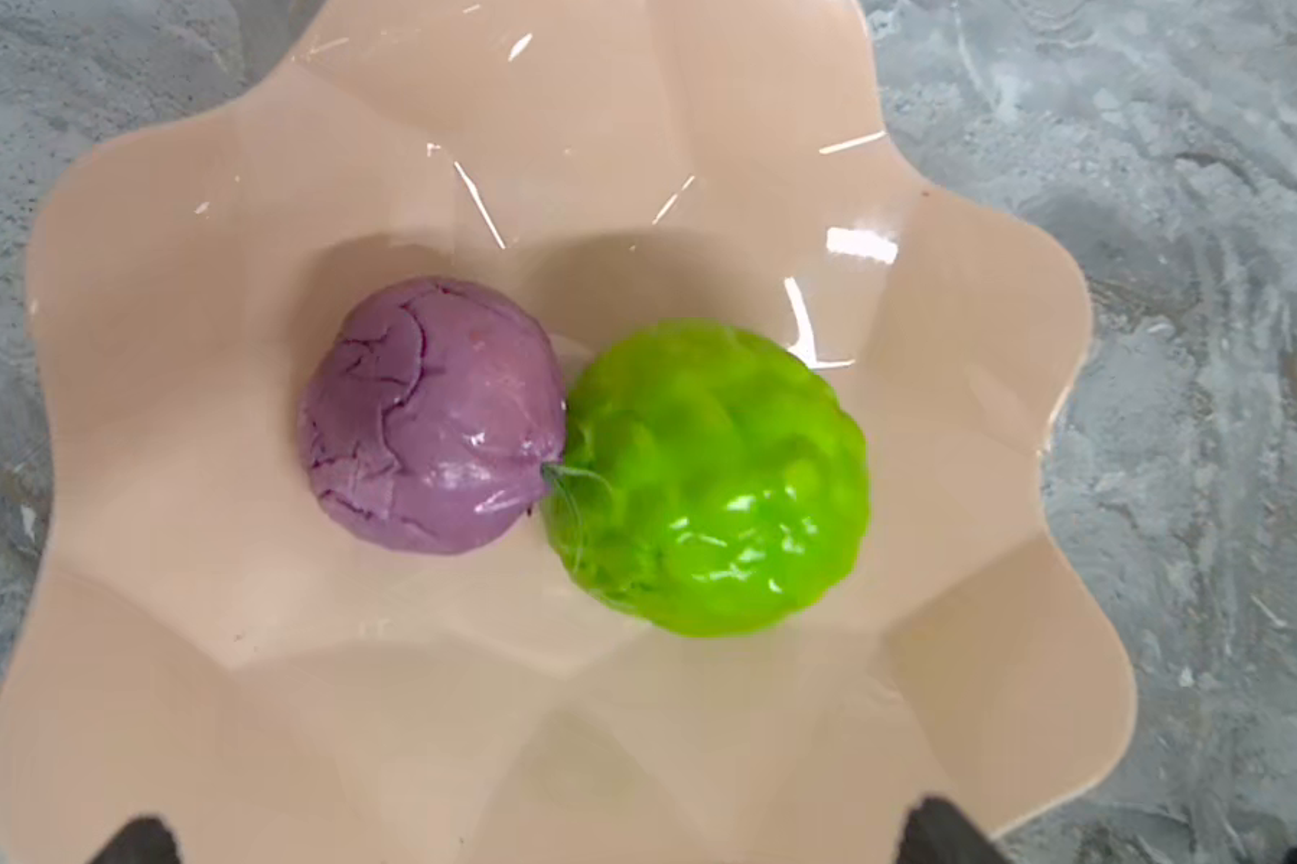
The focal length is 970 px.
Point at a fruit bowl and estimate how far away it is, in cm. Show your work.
Location: (541, 827)
Endpoints: (55, 493), (1078, 579)
Size in the image = sqrt((1078 - 55)^2 + (579 - 493)^2) = 1027 px
Real size: about 23.4 cm
Depth = focal length * real size / size in the image = 970 * 23.4 / 1027 = 22.1 cm
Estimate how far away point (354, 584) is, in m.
0.234
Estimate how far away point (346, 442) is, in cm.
20.3
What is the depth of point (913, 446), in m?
0.261
